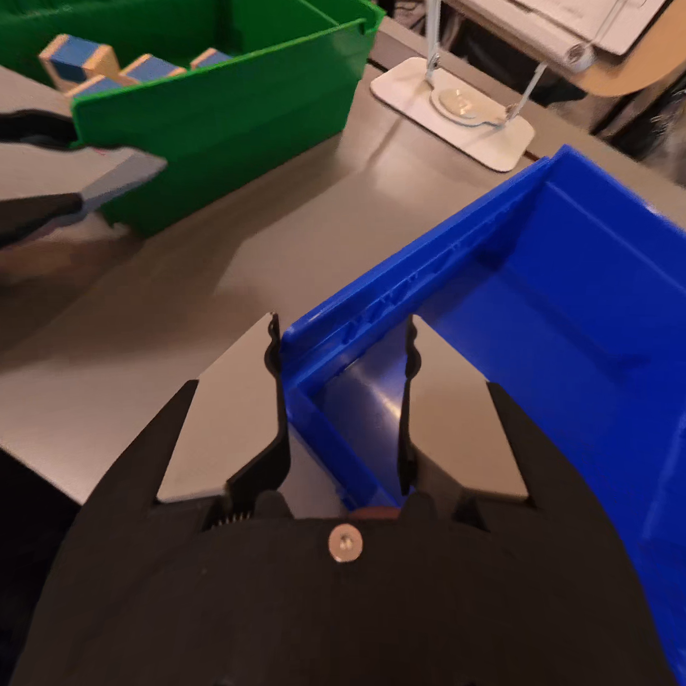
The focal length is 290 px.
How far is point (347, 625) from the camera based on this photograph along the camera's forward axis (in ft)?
0.134

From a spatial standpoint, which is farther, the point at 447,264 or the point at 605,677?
the point at 447,264

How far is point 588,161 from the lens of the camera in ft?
0.738

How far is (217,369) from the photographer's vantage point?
96 mm

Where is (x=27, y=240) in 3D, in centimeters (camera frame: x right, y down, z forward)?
(-16.2, -5.3, 15.1)

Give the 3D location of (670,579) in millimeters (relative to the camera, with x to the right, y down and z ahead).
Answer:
(158, 114, 139)

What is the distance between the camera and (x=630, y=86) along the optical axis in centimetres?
26.1

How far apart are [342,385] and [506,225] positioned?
0.715 ft

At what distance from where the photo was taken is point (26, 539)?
0.268 metres

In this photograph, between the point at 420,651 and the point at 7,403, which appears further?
the point at 7,403

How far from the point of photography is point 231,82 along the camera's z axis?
0.619 feet

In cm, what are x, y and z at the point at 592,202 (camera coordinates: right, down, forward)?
(20.2, -11.4, 23.4)

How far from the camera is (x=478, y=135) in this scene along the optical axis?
1.312ft

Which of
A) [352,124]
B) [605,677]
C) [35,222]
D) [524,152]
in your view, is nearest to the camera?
[605,677]

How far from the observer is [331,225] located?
28.0cm

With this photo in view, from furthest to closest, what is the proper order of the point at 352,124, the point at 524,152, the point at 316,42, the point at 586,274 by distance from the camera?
the point at 524,152 > the point at 352,124 > the point at 586,274 > the point at 316,42

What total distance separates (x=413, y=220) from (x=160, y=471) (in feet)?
1.026

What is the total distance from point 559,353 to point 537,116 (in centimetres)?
44.5

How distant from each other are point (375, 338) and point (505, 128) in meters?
0.425

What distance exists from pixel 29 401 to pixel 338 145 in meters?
0.355

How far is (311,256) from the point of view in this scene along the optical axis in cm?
26.1

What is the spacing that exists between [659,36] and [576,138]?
270 millimetres

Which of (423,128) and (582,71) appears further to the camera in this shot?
(423,128)
